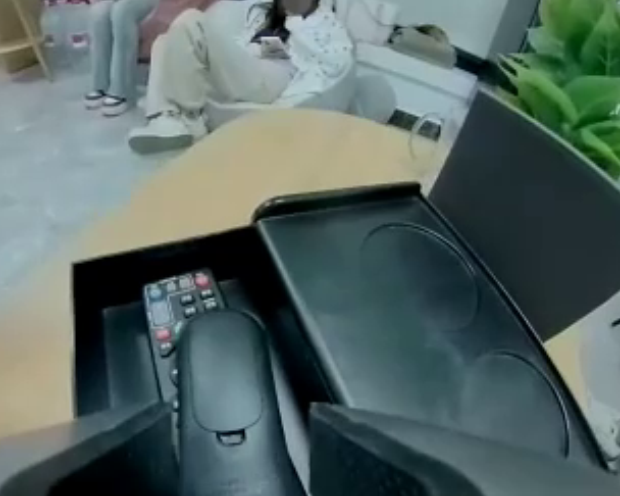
**How far is pixel (421, 94) to pixel (302, 33)?
[A] 76.9cm [B] 120.9cm**
[A] 76.9cm

**How far is the open black container near (113, 321) to pixel (392, 17)?
[A] 95.0cm [B] 188.8cm [C] 133.9cm [D] 67.4cm**
[B] 188.8cm

**How far is pixel (349, 225) to pixel (58, 180)?
[A] 360.9cm [B] 118.0cm [C] 206.3cm [D] 631.1cm**
[B] 118.0cm

**How far is pixel (17, 111) to pixel (135, 205)?
[A] 183.7cm [B] 100.4cm [C] 30.0cm [D] 54.9cm**
[A] 183.7cm

